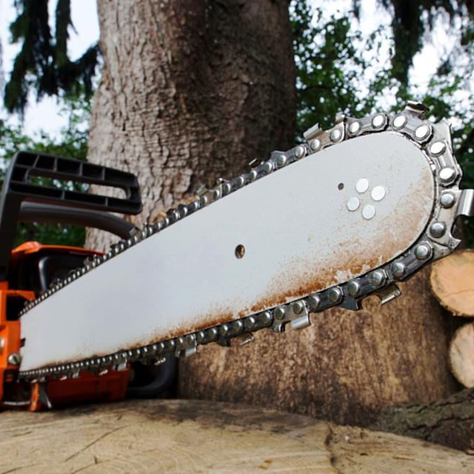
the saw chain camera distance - 503mm
